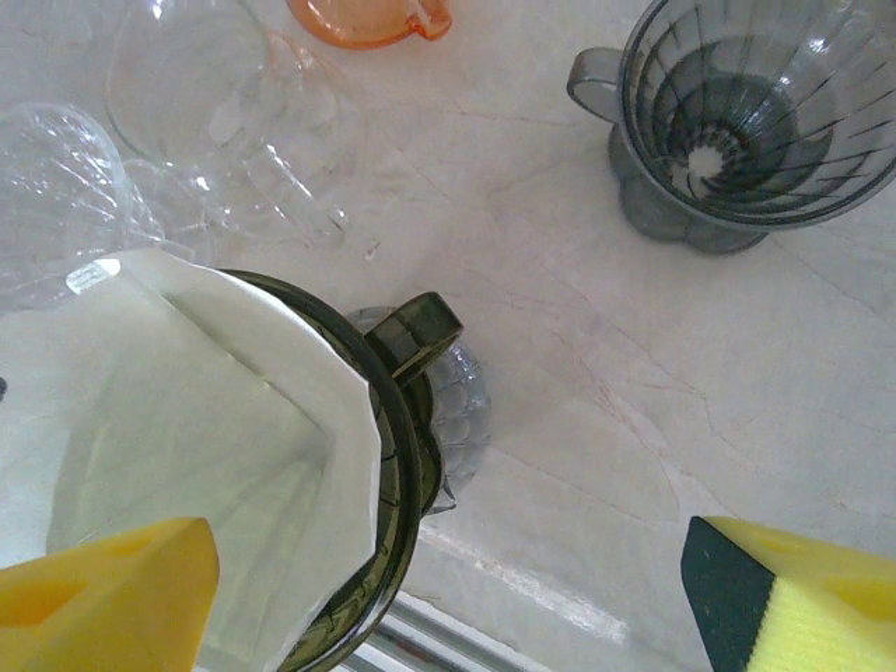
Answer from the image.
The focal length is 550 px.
<question>find the forward offset of the grey dripper at pixel (730, 112) from the fingertips along the gripper's axis
Reply in plain English.</question>
<answer>It's 21.1 centimeters.</answer>
<question>Gripper-to-grey dripper at pixel (730, 112) alignment offset, please. Reply in plain English.</question>
<answer>Adjust 13.4 centimeters to the right and 5.4 centimeters up.</answer>
